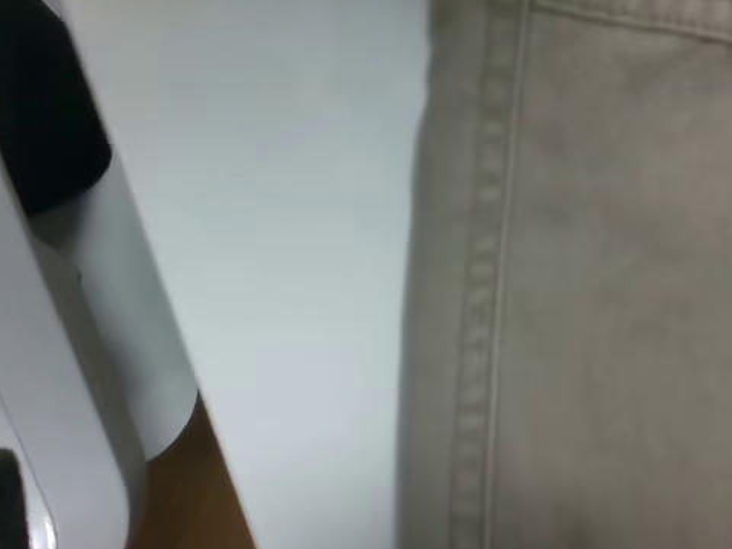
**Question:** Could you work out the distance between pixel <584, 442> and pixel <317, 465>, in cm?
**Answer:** About 5.8 centimeters apart.

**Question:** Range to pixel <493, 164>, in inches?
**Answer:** Around 7.4 inches.

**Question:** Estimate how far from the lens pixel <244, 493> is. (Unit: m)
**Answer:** I'd say 0.205 meters.

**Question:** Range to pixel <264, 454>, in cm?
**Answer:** The depth is 20.3 centimeters.

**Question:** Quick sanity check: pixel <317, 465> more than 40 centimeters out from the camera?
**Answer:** No

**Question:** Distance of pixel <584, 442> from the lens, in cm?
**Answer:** That's 20.2 centimeters.

